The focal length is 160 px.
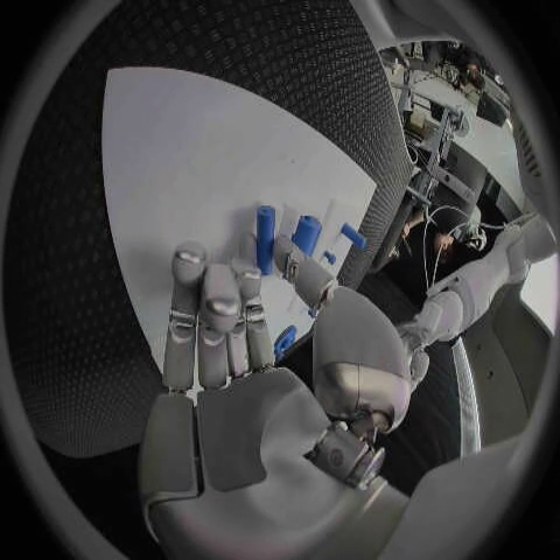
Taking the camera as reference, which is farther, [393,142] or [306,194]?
[393,142]

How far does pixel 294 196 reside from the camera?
0.150 m

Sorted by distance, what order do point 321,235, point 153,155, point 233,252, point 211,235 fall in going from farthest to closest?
1. point 321,235
2. point 233,252
3. point 211,235
4. point 153,155

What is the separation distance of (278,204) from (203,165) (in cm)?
7.6

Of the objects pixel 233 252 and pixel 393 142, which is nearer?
pixel 233 252

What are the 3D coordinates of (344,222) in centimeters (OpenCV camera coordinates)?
(11.7, -7.7, 24.4)

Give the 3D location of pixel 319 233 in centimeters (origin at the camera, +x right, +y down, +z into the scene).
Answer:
(4.5, -3.7, 15.5)

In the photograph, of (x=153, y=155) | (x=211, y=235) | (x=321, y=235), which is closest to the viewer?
(x=153, y=155)

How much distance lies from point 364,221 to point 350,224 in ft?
0.292

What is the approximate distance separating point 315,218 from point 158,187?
14.3 centimetres

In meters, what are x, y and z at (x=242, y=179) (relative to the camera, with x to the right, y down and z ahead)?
(-0.026, -0.061, 0.109)

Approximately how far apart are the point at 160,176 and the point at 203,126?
3.6cm

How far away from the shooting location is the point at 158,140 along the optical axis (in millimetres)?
61

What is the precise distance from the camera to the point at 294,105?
0.325ft

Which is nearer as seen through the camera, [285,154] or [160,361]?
[285,154]

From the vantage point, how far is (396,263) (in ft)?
6.967

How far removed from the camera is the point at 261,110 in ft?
0.285

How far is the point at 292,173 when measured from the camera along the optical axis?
13.3cm

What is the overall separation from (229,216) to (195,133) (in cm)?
5.7

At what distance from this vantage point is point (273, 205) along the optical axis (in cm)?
14.1

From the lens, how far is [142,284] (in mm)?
96

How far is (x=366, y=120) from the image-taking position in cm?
15.3

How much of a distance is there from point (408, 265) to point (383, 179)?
100.44 inches
